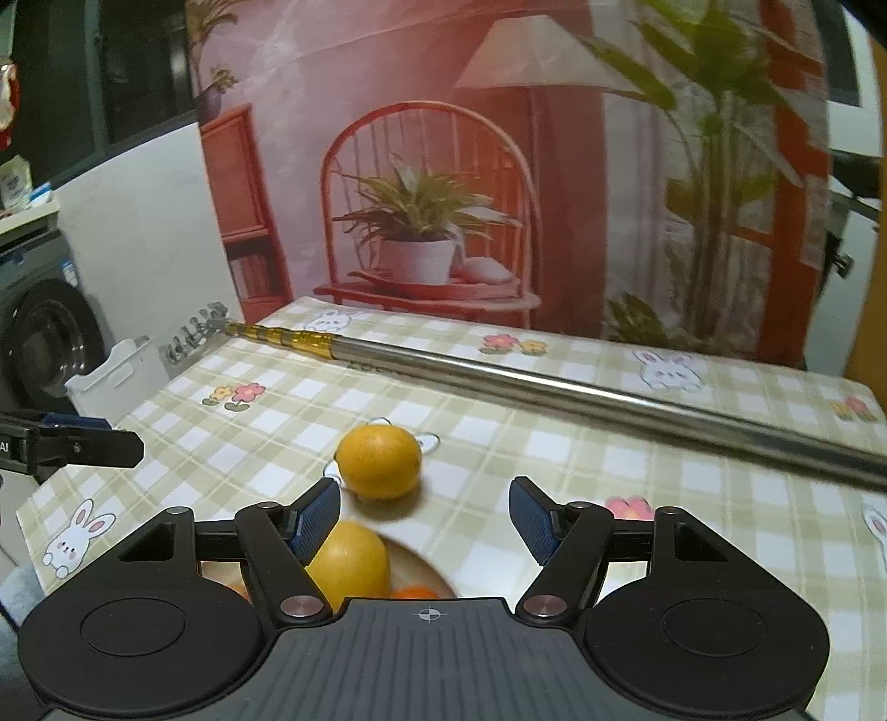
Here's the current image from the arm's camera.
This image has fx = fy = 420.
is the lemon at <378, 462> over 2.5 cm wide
Yes
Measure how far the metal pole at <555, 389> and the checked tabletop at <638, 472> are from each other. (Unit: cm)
10.8 cm
